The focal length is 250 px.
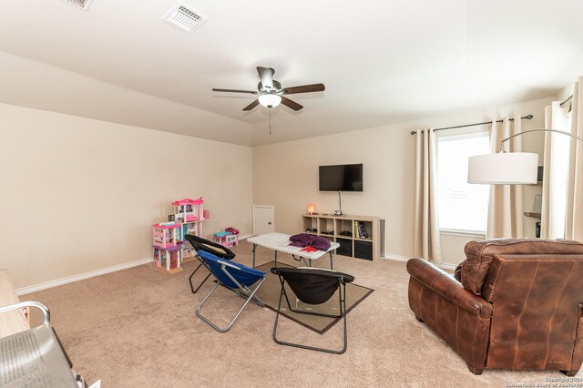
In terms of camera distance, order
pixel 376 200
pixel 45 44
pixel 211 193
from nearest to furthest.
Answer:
pixel 45 44 → pixel 376 200 → pixel 211 193

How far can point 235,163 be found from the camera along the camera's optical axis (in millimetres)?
6125

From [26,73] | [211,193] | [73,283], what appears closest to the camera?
[26,73]

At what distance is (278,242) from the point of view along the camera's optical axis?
11.9 feet

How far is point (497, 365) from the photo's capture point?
69.4 inches

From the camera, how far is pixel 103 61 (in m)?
2.59

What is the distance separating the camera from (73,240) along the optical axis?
3654mm

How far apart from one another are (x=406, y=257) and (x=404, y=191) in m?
1.16

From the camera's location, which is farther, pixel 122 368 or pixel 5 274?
pixel 5 274

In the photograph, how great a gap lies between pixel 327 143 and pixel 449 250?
2949mm

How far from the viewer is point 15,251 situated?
10.5ft

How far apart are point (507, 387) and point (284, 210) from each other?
4.71 metres

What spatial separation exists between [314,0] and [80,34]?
6.67 ft

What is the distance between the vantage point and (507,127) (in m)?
3.41

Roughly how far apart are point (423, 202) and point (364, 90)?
6.72 ft

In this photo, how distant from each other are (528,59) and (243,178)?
17.6ft

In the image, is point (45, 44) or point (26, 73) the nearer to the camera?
point (45, 44)

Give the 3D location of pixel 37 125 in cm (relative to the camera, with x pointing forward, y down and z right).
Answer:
(335, -93, -343)

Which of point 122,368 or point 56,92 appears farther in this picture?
point 56,92

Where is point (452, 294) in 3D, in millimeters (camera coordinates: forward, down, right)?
(1873, 761, 1215)

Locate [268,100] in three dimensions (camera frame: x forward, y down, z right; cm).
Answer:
(265, -100, -25)

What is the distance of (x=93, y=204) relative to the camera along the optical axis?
12.6ft

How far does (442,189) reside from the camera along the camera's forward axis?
4.11 m
